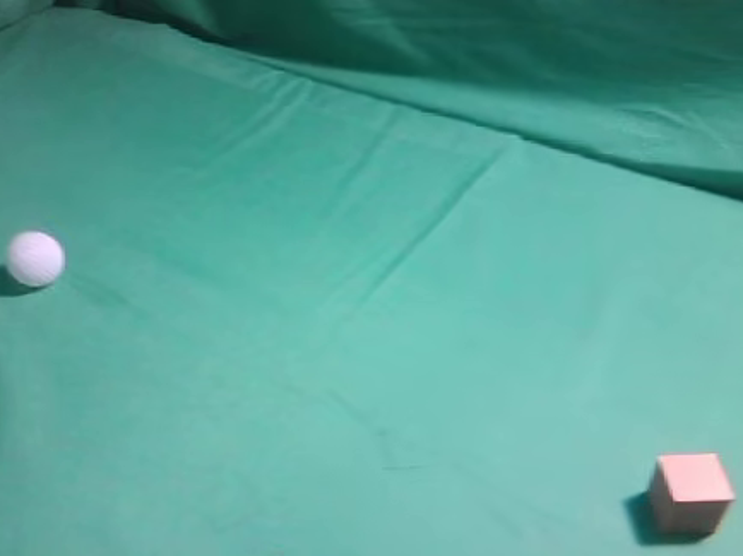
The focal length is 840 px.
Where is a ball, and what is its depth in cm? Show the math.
Position in the image: (35, 254)
Opposite edges: (35, 231), (35, 286)
Size in the image = 286 - 231 = 55 px
True size ≈ 4.0 cm
Distance from the camera = focal length * true size / size in the image = 840 * 4.0 / 55 = 61.1 cm
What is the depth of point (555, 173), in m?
0.716
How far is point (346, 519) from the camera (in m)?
0.475
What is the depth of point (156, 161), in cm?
76.3
